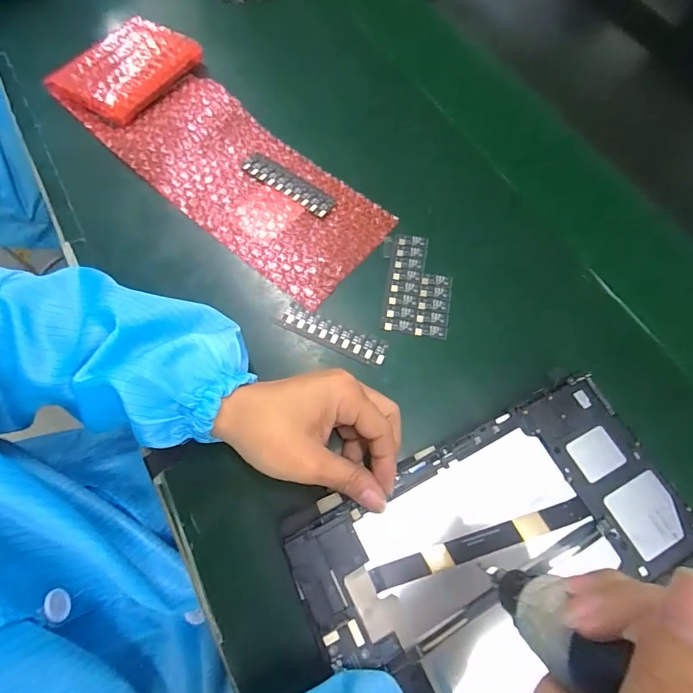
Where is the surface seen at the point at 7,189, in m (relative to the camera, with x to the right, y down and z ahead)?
(-0.498, -0.231, 0.591)

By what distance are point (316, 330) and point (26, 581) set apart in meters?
0.246

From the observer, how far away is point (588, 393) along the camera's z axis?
28.5cm

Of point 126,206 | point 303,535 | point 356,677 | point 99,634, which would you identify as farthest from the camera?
point 126,206

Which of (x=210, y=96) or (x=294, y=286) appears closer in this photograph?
(x=294, y=286)

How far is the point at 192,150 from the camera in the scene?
0.387m

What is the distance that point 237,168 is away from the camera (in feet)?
1.256

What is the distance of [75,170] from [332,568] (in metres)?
0.419

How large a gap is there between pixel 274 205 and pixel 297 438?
0.229m

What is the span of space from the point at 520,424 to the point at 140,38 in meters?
0.516

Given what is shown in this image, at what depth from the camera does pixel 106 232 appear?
0.363m

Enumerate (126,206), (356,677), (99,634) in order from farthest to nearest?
(126,206), (99,634), (356,677)

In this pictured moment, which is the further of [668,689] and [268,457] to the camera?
[268,457]

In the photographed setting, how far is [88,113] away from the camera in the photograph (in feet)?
1.335

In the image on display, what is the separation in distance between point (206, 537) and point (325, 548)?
0.111 meters

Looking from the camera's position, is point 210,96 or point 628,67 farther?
point 628,67

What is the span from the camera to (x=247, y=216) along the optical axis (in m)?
0.363

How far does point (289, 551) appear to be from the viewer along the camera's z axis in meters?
0.248

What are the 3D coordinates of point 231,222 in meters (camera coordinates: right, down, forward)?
(-0.104, -0.112, 0.363)

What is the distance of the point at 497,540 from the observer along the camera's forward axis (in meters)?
0.252

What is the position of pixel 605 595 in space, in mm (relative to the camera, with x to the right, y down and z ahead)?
(88, 85, 136)

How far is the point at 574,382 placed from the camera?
0.286 metres

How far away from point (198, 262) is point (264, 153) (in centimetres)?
12.9
